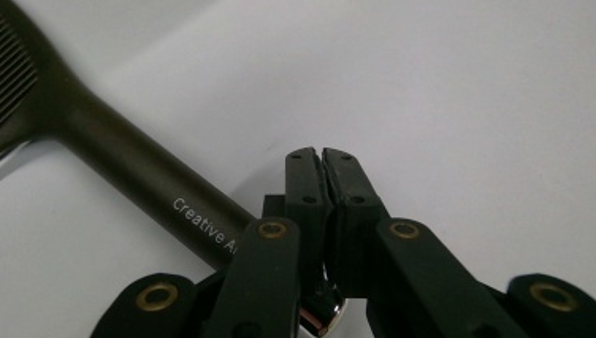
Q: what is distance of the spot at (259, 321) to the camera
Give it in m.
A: Estimated at 0.050 m.
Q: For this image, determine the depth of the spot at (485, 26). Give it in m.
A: It's 0.153 m away.
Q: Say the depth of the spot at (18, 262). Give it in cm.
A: The depth is 10.0 cm.
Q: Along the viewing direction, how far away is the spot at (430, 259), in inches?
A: It's about 2.5 in away.
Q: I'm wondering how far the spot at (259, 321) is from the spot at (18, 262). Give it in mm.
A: Estimated: 92 mm.
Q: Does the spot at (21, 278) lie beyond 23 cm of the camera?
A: no
